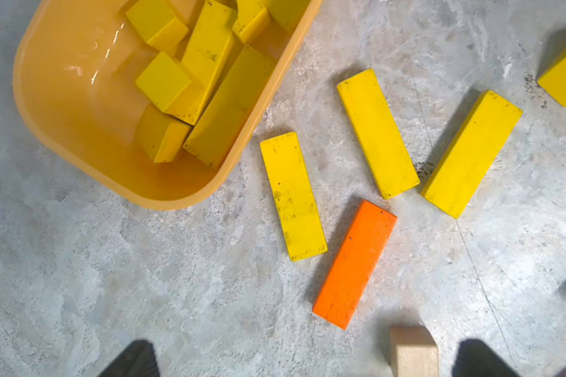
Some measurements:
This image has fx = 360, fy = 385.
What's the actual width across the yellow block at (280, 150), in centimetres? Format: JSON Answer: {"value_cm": 3.0}
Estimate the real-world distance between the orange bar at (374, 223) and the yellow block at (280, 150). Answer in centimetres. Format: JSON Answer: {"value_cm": 8.7}
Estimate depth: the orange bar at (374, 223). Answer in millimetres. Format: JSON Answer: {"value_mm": 273}
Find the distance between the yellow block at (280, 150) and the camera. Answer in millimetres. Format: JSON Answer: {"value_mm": 280}
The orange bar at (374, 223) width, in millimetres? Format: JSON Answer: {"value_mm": 28}
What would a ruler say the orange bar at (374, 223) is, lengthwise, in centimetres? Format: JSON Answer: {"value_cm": 8.8}
